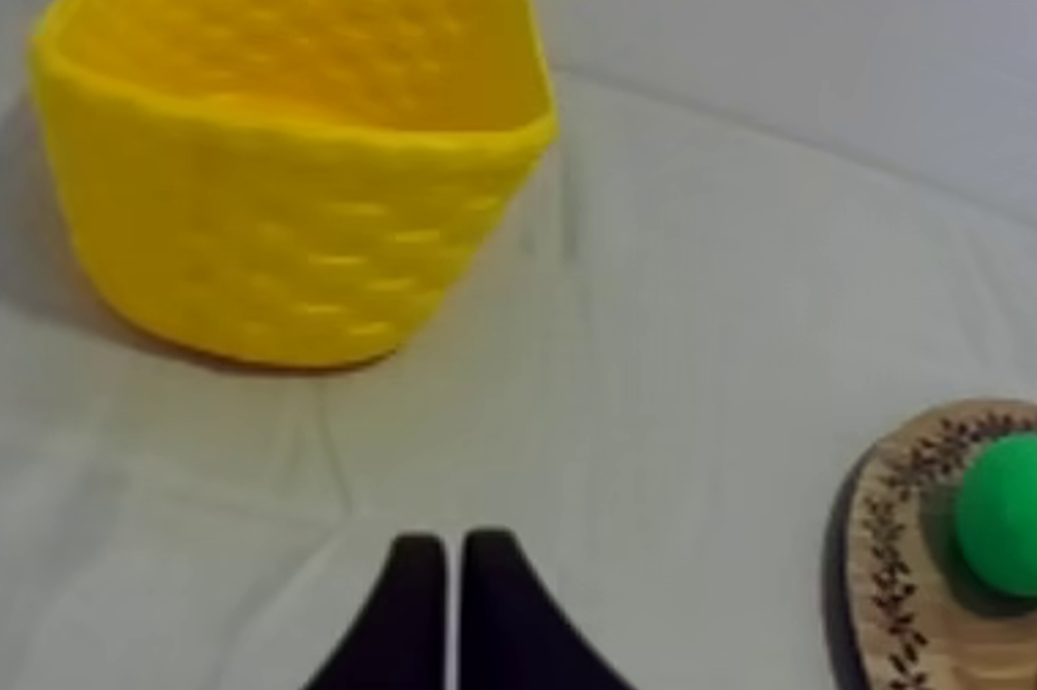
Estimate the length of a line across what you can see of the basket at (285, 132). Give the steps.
Physical size ≈ 17.6 cm
Opposite edges: (33, 96), (529, 172)
Size in the image = √((529 - 33)² + (172 - 96)²) = 502 px
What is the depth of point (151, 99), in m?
0.317
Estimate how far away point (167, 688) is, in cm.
30.0
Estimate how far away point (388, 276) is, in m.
0.379
